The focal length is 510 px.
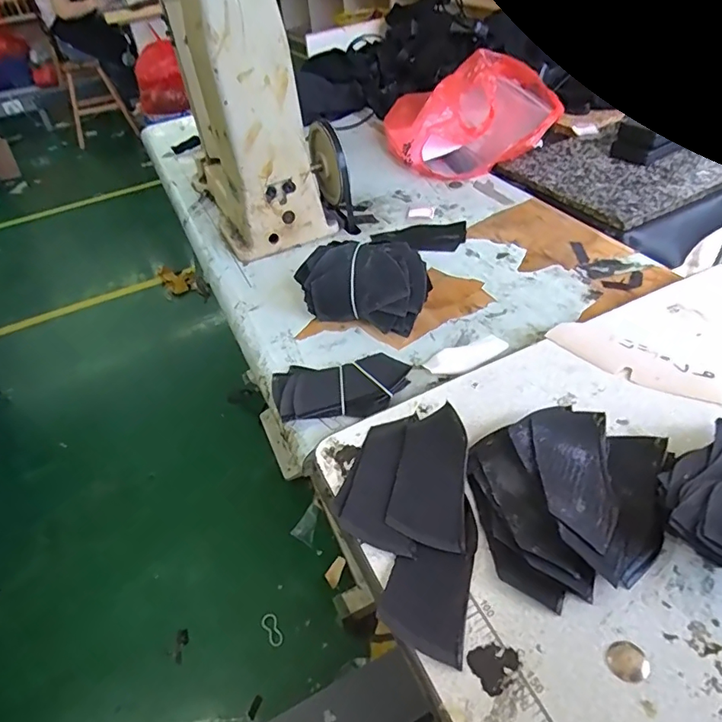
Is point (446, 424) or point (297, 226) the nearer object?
point (446, 424)

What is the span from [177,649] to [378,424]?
2.936 ft

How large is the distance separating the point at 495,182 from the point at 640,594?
69.6 centimetres

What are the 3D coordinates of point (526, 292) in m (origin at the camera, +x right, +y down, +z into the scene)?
(0.209, -0.086, 0.636)

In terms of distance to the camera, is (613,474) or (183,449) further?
(183,449)

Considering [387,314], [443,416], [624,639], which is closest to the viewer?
[624,639]

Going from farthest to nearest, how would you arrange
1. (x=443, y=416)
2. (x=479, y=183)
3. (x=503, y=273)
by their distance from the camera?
(x=479, y=183)
(x=503, y=273)
(x=443, y=416)

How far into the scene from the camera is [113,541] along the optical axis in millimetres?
1279

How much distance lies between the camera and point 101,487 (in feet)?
4.49

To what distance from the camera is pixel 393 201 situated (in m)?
0.85

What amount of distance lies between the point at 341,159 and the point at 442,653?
25.40 inches

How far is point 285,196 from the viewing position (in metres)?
0.74

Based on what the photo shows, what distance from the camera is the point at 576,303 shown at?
61.0 cm

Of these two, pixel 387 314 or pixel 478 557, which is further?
pixel 387 314

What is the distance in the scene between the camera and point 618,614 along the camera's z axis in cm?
34.4

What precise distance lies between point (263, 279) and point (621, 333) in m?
0.46

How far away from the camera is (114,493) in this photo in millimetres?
1363

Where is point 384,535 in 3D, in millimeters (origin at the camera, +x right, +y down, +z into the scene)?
(18, 137, 396)

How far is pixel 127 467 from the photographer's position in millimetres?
1394

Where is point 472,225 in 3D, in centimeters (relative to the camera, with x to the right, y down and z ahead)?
(16.9, -20.5, 76.7)

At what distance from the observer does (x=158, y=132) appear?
1.25 meters

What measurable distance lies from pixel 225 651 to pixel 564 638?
93.1 cm

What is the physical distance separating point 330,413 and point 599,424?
24.6 cm
